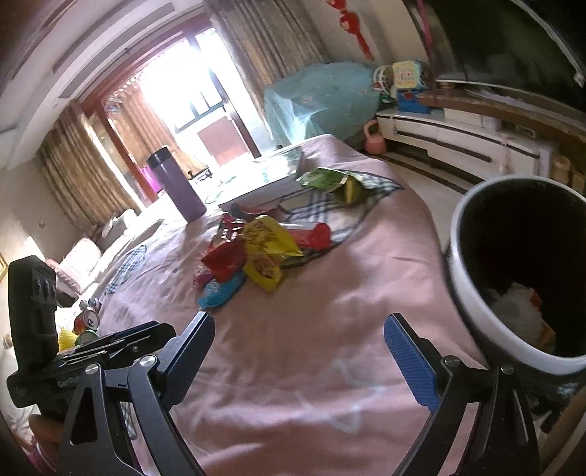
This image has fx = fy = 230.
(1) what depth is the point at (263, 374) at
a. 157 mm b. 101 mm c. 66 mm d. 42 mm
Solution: a
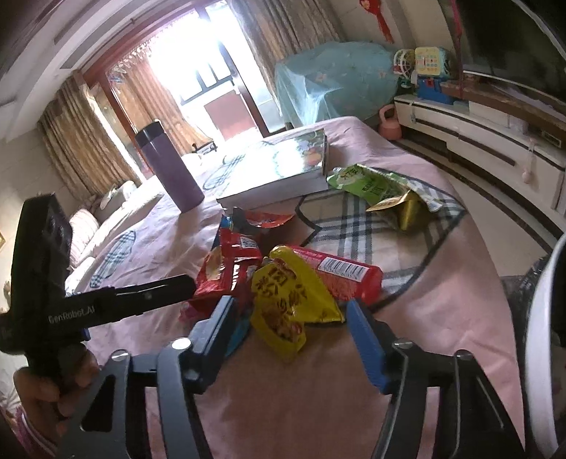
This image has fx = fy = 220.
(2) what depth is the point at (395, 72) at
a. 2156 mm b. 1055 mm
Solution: b
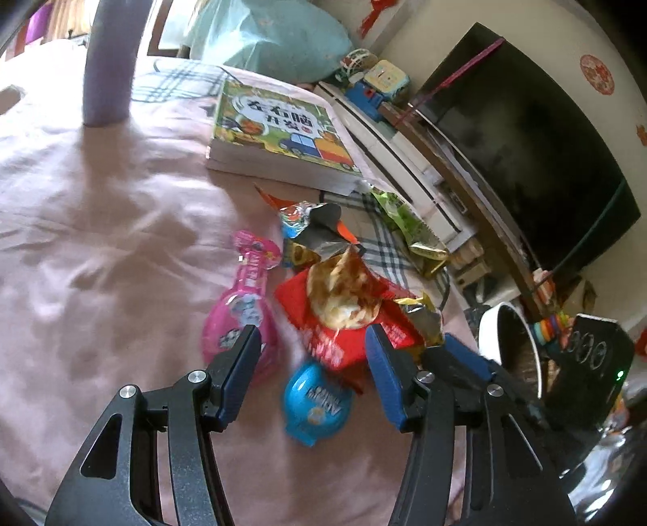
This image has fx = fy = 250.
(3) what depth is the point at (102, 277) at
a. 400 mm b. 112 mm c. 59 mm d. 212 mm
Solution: b
